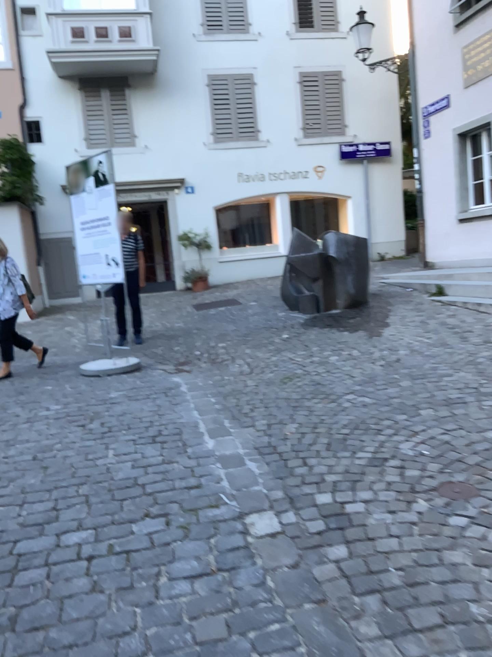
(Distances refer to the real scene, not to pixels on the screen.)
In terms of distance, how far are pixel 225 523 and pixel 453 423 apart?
63.6 inches

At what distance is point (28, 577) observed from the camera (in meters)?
2.22

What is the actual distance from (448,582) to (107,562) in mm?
1321

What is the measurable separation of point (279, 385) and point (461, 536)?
8.55ft

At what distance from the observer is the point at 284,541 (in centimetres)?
230

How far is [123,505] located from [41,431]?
1.54m

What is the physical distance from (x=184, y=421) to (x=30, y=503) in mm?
1353

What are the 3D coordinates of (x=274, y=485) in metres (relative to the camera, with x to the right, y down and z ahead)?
(0.15, 0.84, 2.83)

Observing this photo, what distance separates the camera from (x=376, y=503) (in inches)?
98.6

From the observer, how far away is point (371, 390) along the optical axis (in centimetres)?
422

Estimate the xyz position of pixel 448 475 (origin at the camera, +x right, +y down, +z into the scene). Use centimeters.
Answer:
(99, 75, 269)

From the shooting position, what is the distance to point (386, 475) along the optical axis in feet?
9.09

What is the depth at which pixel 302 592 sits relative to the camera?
1.96m

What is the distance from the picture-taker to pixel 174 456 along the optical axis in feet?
10.9

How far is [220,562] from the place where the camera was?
2.20 meters

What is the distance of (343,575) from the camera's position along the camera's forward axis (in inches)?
80.0

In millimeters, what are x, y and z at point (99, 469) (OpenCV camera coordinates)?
(-842, 860, 3197)
